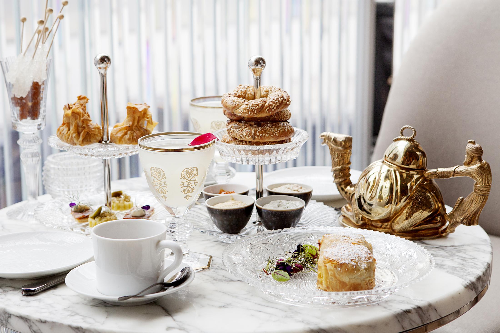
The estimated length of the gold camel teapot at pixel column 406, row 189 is 20.8 centimetres.
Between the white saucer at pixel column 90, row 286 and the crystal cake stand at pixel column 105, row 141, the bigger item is the crystal cake stand.
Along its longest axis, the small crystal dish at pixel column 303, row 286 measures 24.8 centimetres.
